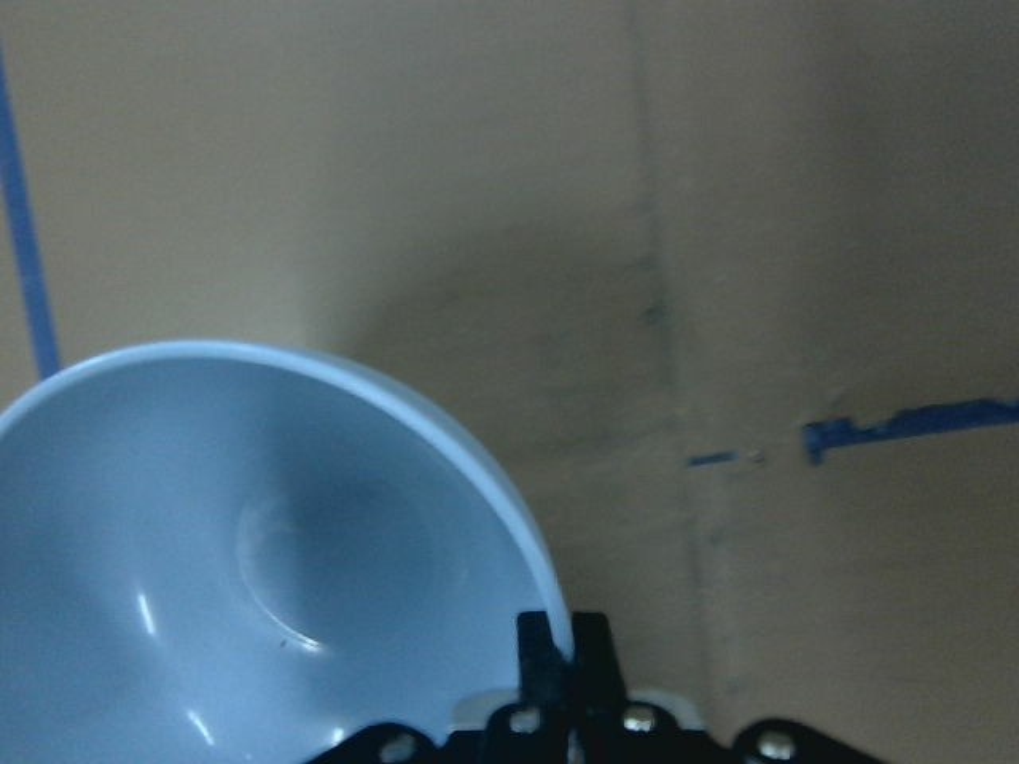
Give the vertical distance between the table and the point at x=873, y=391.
0 centimeters
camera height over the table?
27 centimeters
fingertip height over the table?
12 centimeters
